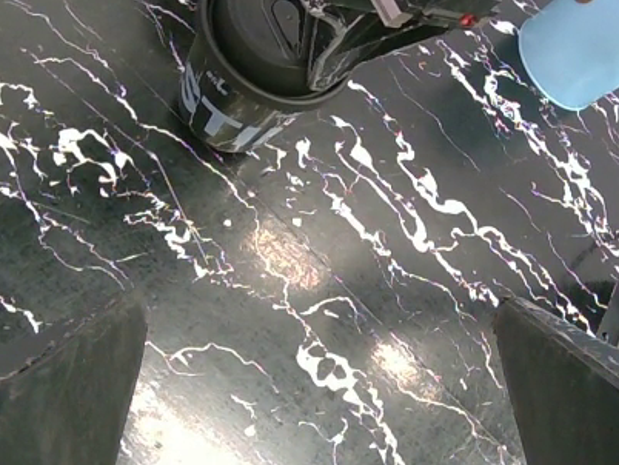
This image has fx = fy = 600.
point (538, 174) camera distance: 53.1 cm
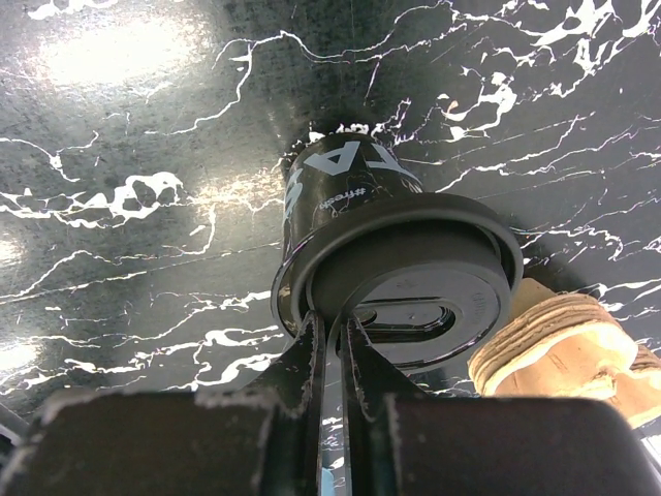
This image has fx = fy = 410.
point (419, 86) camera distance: 21.0 cm
